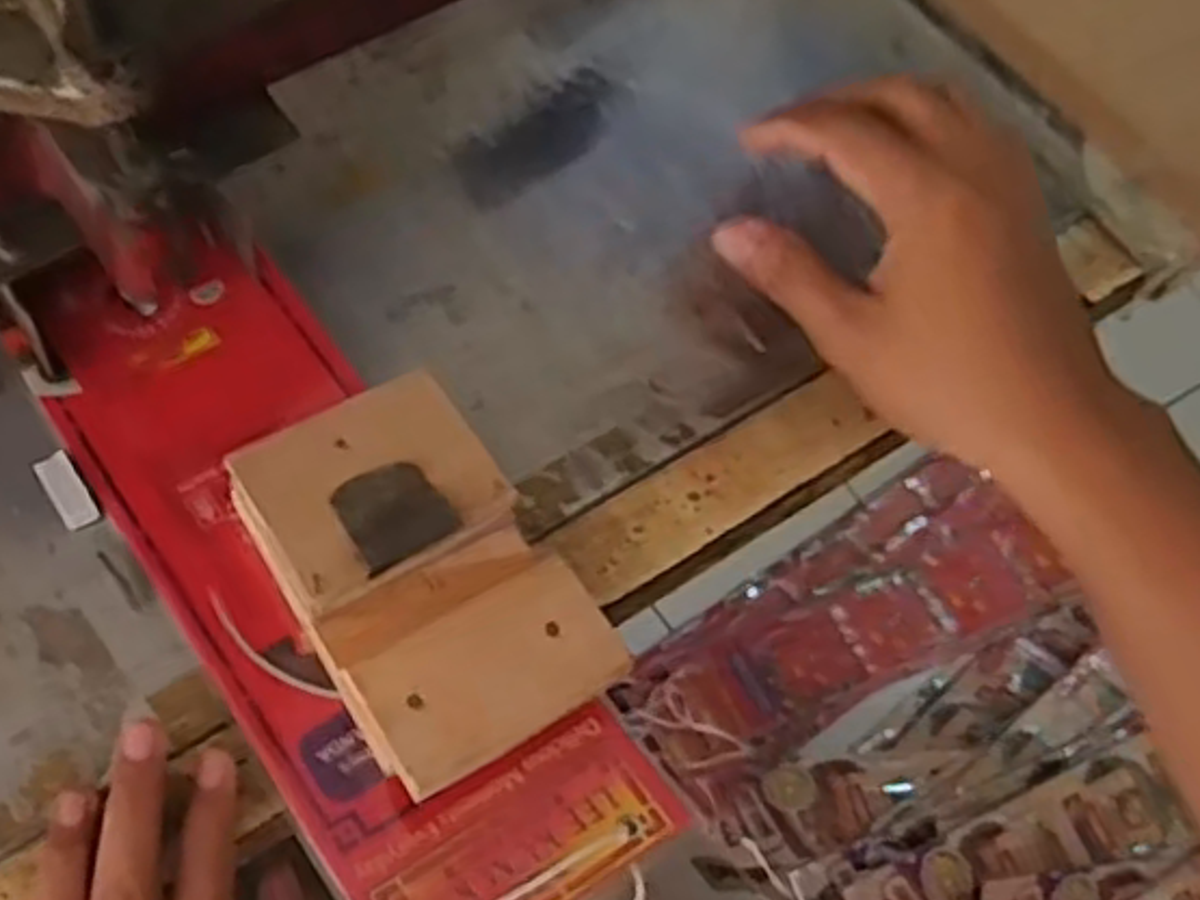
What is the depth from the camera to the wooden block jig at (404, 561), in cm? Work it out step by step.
Opposite edges: (329, 408), (523, 744)
Real size across the view ≈ 12.7 cm
Size in pixels = √((523 − 329)² + (744 − 408)²) = 388 px
Focal length ≈ 1210 px
Distance from the camera = focal length × real size / size in pixels = 1210 × 12.7 / 388 = 39.6 cm
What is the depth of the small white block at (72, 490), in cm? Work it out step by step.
Opposite edges: (47, 456), (89, 527)
Real size across the view ≈ 2.9 cm
Size in pixels = √((89 − 47)² + (527 − 456)²) = 82 px
Distance from the camera = focal length × real size / size in pixels = 1210 × 2.9 / 82 = 42.8 cm
